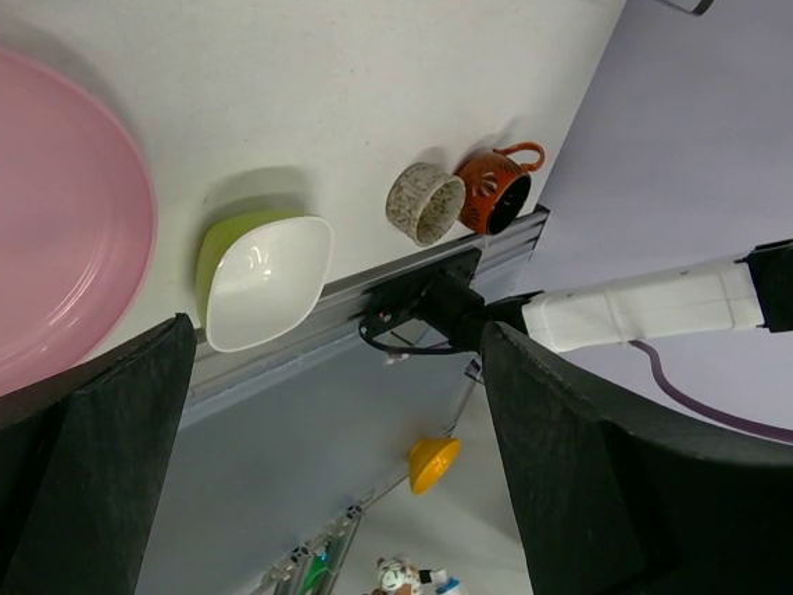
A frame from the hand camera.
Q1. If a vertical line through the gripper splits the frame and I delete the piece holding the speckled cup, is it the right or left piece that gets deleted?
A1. Right.

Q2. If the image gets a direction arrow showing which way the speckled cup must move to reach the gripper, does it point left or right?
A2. Left.

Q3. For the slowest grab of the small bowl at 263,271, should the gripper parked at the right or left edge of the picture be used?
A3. Right.

